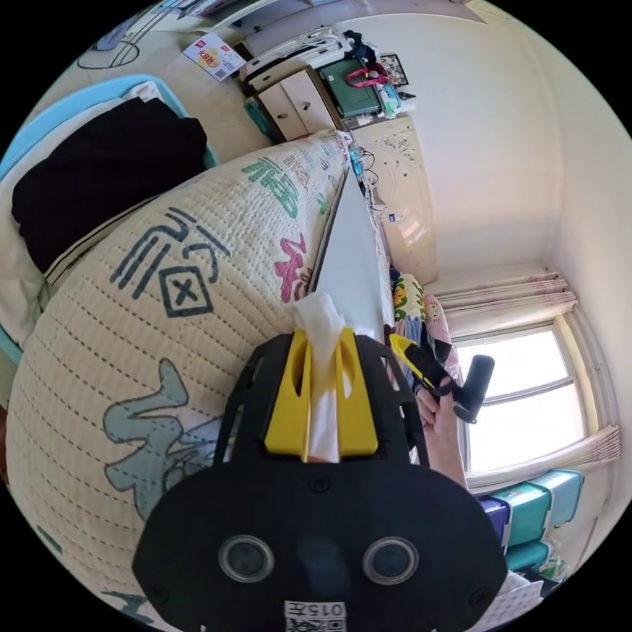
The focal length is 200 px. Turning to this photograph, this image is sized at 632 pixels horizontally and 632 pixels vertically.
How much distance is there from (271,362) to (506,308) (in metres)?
2.671

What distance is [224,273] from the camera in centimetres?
13.5

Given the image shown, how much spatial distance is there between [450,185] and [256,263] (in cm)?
234.5

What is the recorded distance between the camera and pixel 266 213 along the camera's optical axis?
0.196 m

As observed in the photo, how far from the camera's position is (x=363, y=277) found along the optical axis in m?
0.555

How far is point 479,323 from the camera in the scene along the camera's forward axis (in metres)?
1.787

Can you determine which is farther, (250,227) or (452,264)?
(452,264)

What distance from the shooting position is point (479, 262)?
6.863 ft

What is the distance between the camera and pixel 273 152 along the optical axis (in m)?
0.288

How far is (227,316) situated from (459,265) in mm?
2957

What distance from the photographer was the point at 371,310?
572 mm

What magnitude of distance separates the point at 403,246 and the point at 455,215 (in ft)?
2.370

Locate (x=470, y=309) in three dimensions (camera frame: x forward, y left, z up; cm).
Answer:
(191.1, -177.5, 8.9)

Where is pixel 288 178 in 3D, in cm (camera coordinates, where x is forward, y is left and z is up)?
(27.5, 4.5, 21.7)

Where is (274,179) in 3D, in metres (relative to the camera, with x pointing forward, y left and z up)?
(0.235, 0.058, 0.184)

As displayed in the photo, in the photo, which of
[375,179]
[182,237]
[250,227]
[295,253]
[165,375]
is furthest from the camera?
[375,179]

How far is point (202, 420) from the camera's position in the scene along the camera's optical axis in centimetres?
9.2

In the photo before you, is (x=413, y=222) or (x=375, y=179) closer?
(x=375, y=179)

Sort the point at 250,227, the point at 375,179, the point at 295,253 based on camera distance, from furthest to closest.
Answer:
1. the point at 375,179
2. the point at 295,253
3. the point at 250,227

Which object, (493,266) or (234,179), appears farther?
(493,266)

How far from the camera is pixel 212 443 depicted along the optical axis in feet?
0.298

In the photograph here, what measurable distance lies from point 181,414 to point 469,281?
292.9cm

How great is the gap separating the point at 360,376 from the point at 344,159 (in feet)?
3.971
